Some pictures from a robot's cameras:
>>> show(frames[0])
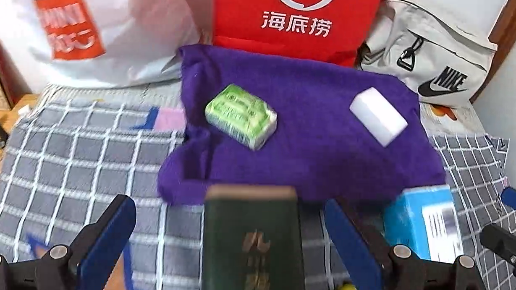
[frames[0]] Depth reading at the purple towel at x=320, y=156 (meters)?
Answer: 0.300 meters
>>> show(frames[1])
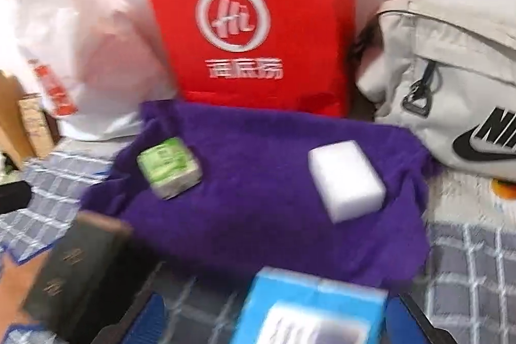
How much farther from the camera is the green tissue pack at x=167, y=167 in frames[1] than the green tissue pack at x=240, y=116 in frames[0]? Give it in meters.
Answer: 0.049 meters
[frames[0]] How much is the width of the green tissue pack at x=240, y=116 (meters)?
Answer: 0.081 meters
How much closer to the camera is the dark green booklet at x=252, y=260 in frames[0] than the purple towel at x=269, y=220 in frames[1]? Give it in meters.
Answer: 0.136 meters
